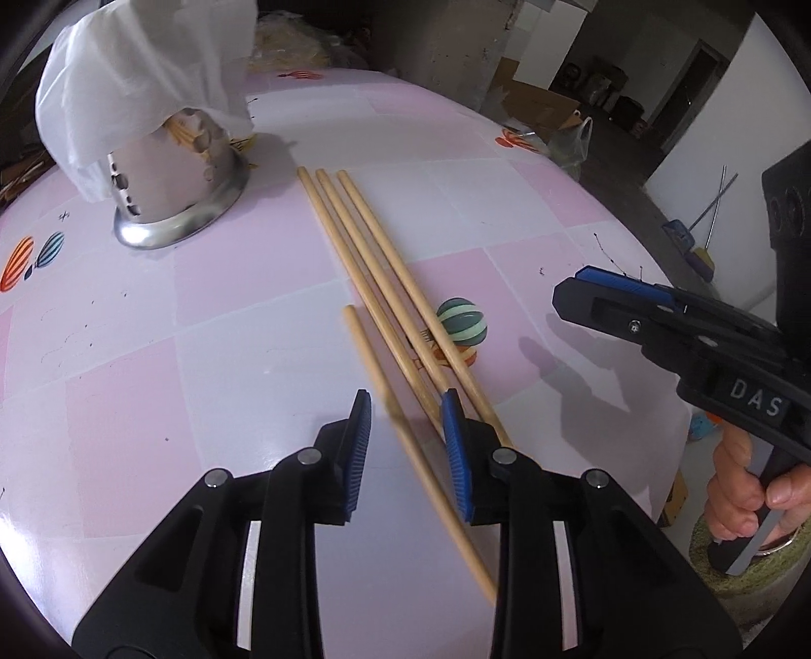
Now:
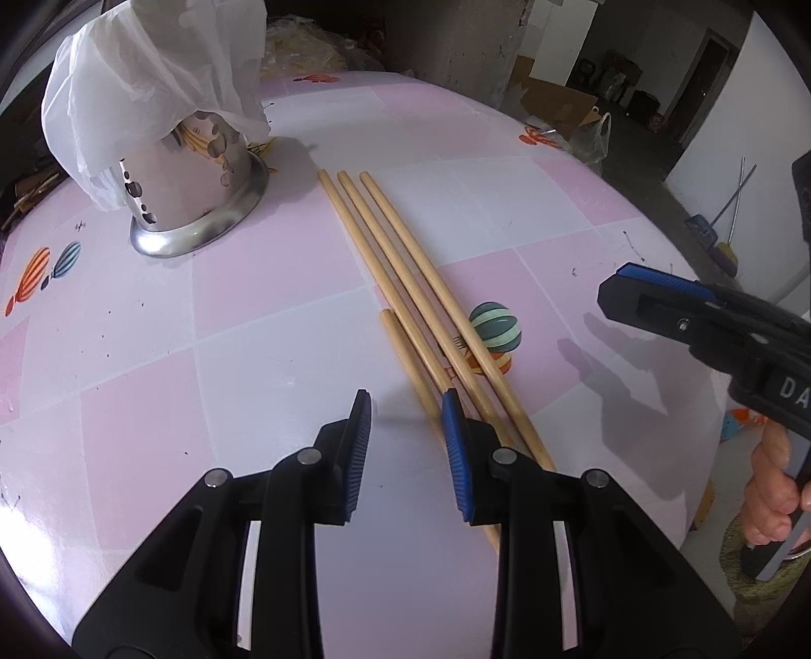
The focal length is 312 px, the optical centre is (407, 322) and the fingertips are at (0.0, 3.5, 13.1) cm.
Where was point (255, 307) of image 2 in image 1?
[234, 299]
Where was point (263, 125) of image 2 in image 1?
[247, 122]
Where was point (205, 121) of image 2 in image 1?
[191, 117]
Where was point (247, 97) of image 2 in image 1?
[233, 94]
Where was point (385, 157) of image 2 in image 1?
[363, 156]
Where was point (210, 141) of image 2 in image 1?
[195, 136]
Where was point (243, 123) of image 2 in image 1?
[227, 120]
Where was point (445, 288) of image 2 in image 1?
[414, 284]
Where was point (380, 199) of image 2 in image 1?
[355, 197]
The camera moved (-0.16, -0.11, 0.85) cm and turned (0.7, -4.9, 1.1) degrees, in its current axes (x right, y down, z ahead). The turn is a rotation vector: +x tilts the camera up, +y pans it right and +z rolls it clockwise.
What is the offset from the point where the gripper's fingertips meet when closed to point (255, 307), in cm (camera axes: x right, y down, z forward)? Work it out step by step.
Match in image 1: (234, 299)
Lens distortion: too large to triangulate
Depth ~ 14.8 cm
Right of the camera ~ -7.9 cm
Down from the camera ~ -0.8 cm
Offset = (right, down, depth) - fingertips = (-7.9, -0.8, 14.8) - (0.0, 3.5, 13.1) = (-7.9, -4.3, 1.7) cm
Between the fingers? no
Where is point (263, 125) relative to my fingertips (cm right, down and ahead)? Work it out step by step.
Match in image 1: (247, 122)
Lens distortion: too large to triangulate
Depth ~ 14.9 cm
Right of the camera ~ -8.9 cm
Down from the camera ~ -12.2 cm
Offset = (right, down, depth) - fingertips = (-8.9, -12.2, 14.9) - (0.0, 3.5, 13.1) = (-8.9, -15.7, 1.8) cm
Between the fingers? no
